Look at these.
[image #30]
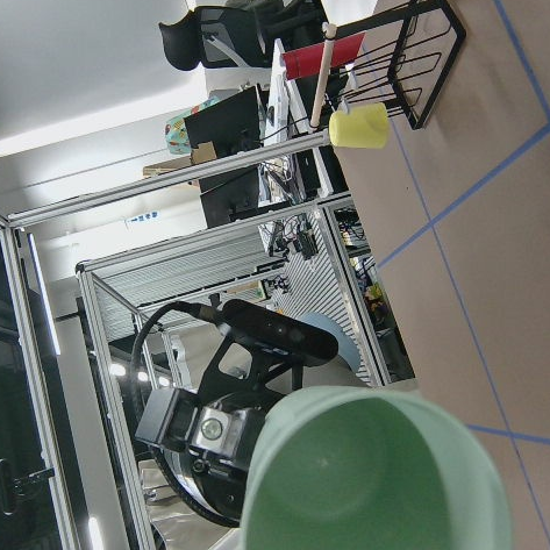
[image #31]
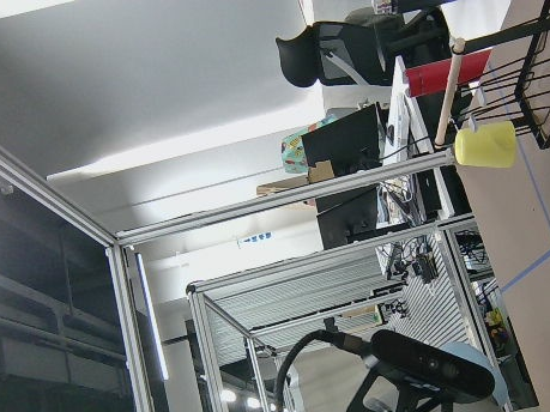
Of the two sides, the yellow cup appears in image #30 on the right.
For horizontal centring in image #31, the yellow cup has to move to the left.
